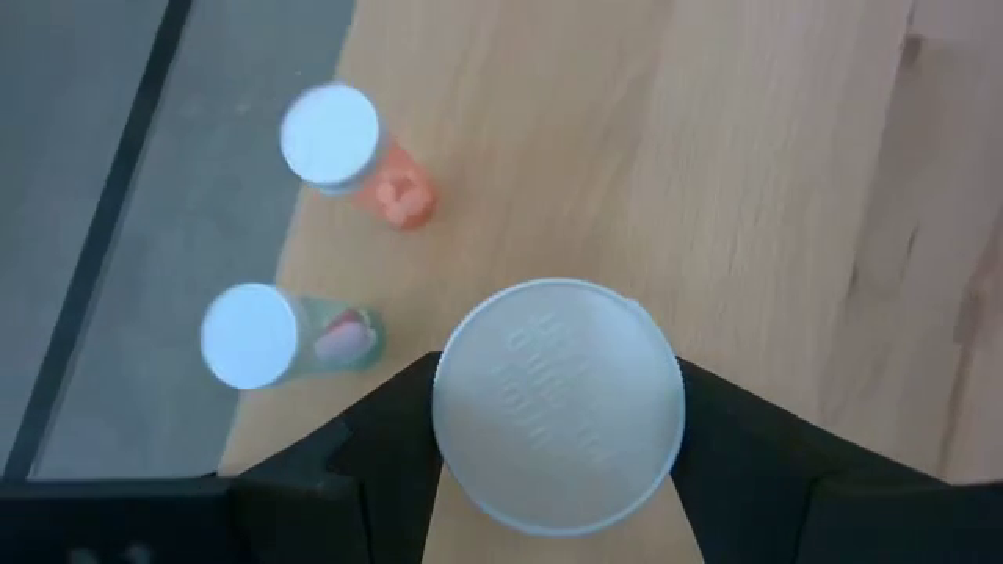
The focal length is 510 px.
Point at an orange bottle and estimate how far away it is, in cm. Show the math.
Position in the image: (342, 154)
Opposite edges: (322, 191), (391, 137)
Size in pixels = sqrt((391 - 322)^2 + (191 - 137)^2) = 88 px
Actual size: about 2.2 cm
Distance = focal length * actual size / size in pixels = 510 * 2.2 / 88 = 12.8 cm
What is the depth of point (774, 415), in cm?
7.5
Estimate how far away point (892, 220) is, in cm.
29.4
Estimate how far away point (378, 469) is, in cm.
6.5
